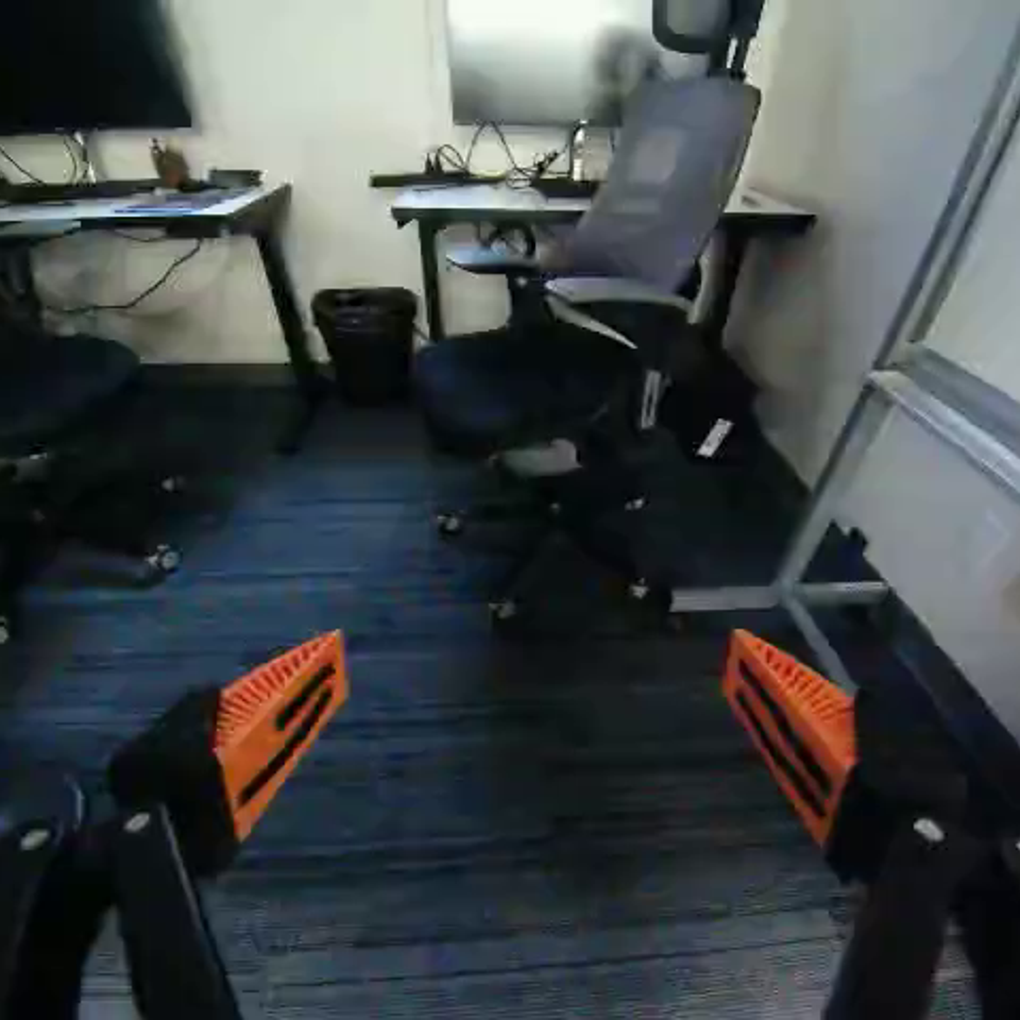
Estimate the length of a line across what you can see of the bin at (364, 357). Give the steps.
Actual size ≈ 46.1 cm
Opposite edges: (364, 287), (364, 406)
Size in pixels = 406 − 287 = 119 px
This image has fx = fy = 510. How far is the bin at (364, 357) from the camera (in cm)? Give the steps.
Depth = focal length × actual size / size in pixels = 510 × 46.1 / 119 = 197.6 cm
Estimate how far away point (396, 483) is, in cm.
173.8
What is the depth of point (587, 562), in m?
1.458
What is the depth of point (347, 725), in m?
1.073
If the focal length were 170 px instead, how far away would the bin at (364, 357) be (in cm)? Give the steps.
Depth = focal length × actual size / size in pixels = 170 × 46.1 / 119 = 65.9 cm
